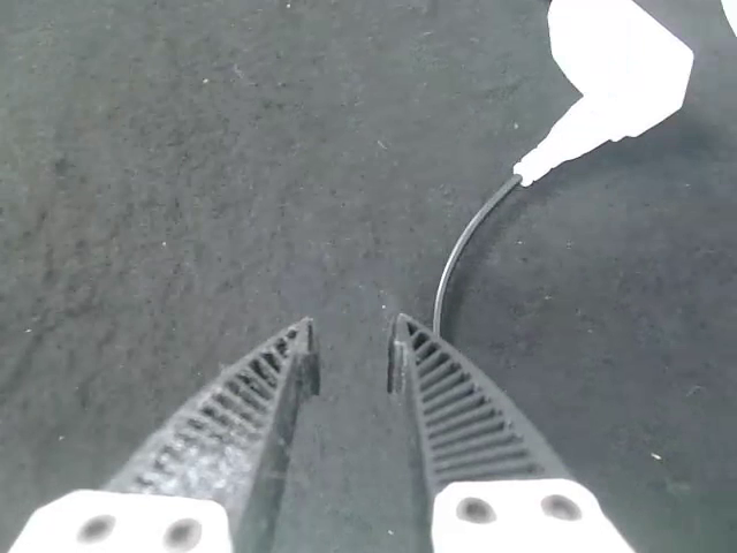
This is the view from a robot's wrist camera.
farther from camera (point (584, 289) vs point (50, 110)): point (50, 110)
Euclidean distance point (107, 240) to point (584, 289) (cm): 17
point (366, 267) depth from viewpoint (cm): 19
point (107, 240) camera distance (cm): 20
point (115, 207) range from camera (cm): 20
